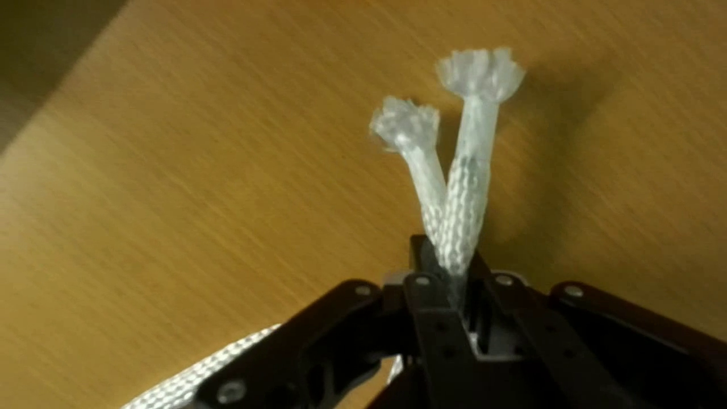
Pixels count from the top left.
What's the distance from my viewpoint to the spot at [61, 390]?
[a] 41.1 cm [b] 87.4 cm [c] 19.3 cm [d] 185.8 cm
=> c
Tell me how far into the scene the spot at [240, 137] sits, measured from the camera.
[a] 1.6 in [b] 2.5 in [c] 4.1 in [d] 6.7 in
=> d
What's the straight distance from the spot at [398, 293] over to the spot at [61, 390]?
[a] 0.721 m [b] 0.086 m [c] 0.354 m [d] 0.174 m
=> d
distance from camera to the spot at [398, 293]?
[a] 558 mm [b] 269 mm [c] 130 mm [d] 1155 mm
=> c
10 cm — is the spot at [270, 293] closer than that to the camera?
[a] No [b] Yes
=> a
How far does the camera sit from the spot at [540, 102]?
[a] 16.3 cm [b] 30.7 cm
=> a
